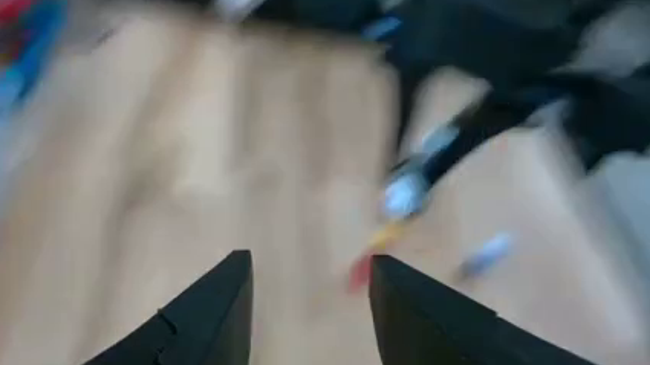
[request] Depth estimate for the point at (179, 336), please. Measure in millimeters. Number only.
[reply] 66
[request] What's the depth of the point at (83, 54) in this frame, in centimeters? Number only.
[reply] 51.4
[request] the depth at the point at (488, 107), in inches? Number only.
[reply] 10.4
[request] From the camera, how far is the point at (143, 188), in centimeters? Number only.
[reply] 41.4
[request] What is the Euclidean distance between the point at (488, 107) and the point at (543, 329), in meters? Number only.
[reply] 0.261
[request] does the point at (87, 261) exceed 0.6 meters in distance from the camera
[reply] No
